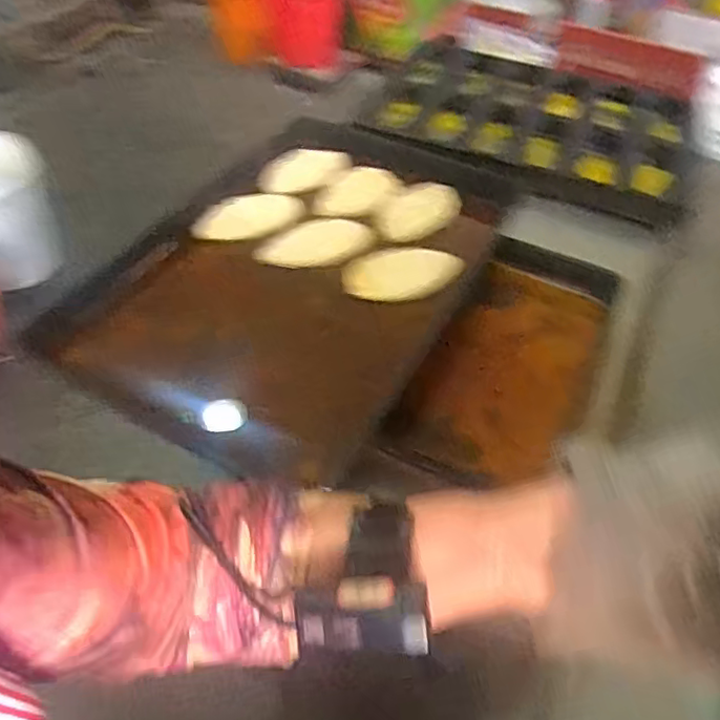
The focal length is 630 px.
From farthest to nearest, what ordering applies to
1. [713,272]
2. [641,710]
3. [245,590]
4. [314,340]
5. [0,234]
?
[0,234], [713,272], [314,340], [641,710], [245,590]

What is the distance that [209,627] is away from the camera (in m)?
0.35

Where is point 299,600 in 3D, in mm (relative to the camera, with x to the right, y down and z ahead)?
(-32, 126, 329)

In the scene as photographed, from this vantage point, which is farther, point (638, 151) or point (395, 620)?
point (638, 151)

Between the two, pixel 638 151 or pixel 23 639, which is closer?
pixel 23 639

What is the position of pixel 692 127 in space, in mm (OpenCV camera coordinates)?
(662, -464, 1255)

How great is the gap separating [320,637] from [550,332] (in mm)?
617

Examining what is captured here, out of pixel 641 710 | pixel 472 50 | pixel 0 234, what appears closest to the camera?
pixel 641 710

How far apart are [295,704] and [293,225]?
2.731 ft

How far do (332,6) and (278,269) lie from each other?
2.14 m

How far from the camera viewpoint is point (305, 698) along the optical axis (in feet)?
3.66

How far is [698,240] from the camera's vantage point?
1025 millimetres

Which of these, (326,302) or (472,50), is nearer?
(326,302)

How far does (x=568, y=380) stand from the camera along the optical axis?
2.629 ft

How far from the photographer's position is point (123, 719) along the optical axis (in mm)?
1112

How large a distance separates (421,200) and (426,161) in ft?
0.42

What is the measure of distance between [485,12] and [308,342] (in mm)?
1341

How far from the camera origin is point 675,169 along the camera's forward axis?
115.5cm

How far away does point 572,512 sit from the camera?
1.106 ft

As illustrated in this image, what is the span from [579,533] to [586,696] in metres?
0.41

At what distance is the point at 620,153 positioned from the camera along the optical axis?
46.81 inches

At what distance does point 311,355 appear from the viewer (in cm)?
80.2

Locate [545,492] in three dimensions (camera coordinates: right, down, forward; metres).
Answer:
(0.103, 0.074, 0.349)
